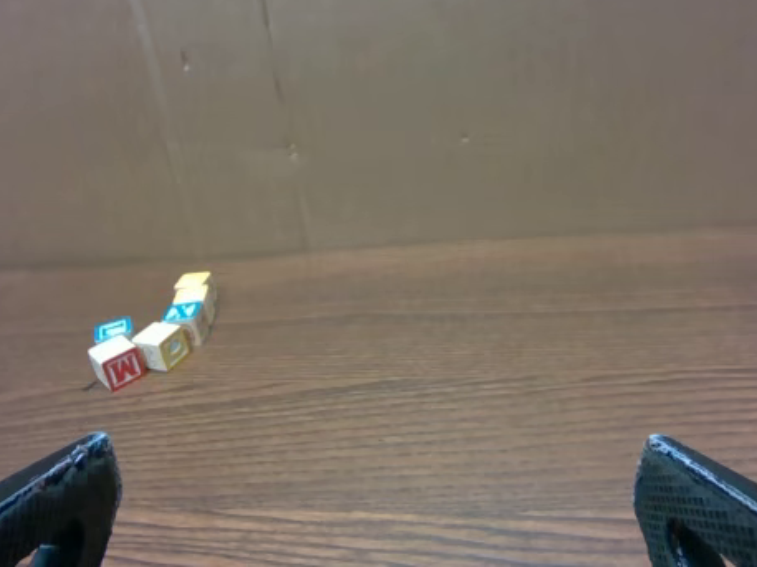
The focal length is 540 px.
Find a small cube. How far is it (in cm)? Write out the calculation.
Position in the image: (119, 367)
Opposite edges: (107, 341), (128, 384)
Span in the image = √((128 − 107)² + (384 − 341)²) = 48 px
Physical span ≈ 4.0 cm
Depth = focal length × physical span ÷ span in the image = 540 × 4.0 ÷ 48 = 45.0 cm
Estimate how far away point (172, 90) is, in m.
0.592
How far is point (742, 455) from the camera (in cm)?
30.7
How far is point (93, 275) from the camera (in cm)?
67.1
